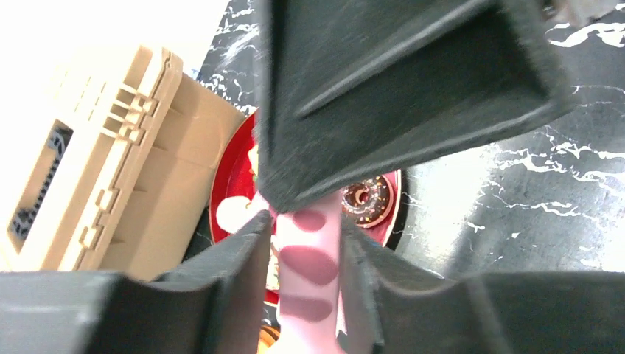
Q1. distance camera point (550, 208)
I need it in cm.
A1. 29.8 centimeters.

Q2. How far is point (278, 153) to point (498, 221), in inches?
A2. 12.1 inches.

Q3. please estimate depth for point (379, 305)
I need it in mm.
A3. 65 millimeters.

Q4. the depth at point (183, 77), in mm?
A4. 417 millimeters.

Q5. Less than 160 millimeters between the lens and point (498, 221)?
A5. No.

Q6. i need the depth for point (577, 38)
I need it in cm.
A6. 31.9 centimeters.

